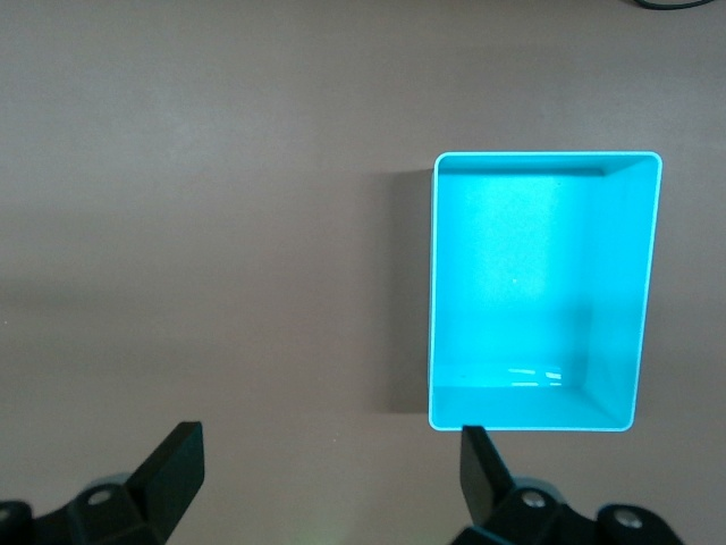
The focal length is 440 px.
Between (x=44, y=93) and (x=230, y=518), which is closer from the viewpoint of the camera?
(x=44, y=93)

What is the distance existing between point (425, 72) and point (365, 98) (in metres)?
0.082

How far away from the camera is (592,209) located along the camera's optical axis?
22.38 inches

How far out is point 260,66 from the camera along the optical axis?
1.815 feet

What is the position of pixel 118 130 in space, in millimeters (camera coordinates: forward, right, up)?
(572, -325, 189)

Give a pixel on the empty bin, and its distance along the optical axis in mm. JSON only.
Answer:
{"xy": [545, 424], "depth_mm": 516}

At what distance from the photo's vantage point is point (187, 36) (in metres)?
0.550

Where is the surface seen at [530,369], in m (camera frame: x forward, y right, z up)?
(0.607, 0.228, -0.132)

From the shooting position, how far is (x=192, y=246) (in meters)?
0.595

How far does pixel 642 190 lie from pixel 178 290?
1.924 ft

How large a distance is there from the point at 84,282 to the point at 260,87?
0.362 metres

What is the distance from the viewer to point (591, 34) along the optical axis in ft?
1.756

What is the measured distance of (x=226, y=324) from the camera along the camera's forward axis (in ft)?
2.008

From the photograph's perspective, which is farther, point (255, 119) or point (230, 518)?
point (230, 518)

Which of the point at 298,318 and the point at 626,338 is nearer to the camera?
the point at 626,338

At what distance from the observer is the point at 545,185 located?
0.566 metres

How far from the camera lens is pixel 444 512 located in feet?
2.136

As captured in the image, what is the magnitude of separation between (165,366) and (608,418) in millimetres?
590
